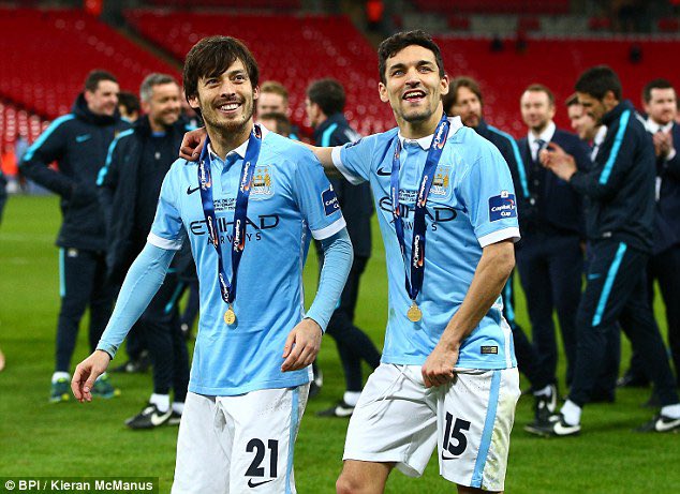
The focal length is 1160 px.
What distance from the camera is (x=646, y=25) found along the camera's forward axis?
130 ft

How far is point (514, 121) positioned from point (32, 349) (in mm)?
26253

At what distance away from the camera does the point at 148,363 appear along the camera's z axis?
8922 mm

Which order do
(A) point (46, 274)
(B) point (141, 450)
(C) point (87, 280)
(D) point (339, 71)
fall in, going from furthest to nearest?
(D) point (339, 71) > (A) point (46, 274) > (C) point (87, 280) > (B) point (141, 450)

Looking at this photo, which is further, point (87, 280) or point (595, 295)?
point (87, 280)

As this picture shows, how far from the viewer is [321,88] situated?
7.71 meters

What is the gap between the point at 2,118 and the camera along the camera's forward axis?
1177 inches

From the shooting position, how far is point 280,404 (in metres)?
3.66

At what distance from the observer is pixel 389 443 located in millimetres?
3908

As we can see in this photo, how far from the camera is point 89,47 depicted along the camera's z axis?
34.1 metres

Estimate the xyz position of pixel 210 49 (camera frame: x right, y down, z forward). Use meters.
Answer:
(-0.42, -0.64, 3.74)

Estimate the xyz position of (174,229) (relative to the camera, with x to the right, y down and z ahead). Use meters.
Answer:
(-0.56, -0.06, 3.93)

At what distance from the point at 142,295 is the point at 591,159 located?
4658 mm

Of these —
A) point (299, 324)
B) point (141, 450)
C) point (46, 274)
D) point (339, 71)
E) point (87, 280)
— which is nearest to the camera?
point (299, 324)

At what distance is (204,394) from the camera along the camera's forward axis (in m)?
3.73

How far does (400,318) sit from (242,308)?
584 mm

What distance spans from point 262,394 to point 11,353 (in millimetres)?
6501

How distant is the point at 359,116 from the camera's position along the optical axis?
33.4 metres

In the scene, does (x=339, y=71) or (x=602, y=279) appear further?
(x=339, y=71)

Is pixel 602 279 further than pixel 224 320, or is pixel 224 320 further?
pixel 602 279

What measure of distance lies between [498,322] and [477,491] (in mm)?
569

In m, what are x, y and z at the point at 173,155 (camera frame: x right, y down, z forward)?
(-0.99, -0.54, 6.87)

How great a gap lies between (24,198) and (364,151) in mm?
25106
